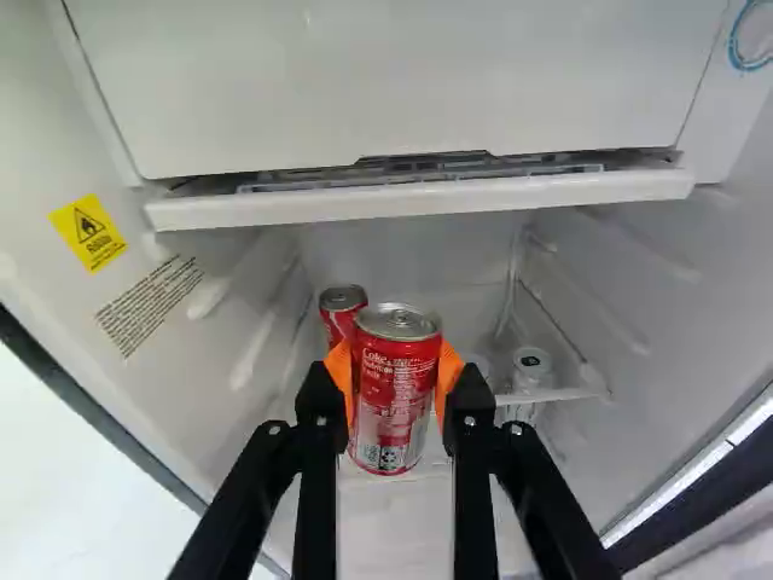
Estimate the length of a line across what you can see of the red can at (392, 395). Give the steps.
Physical span ≈ 11.0 cm
Endpoints: (385, 473), (401, 304)
Span in the image = √((401 − 385)² + (473 − 304)²) = 170 px
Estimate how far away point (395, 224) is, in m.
0.471
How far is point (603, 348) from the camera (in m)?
0.335
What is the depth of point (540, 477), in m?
0.103
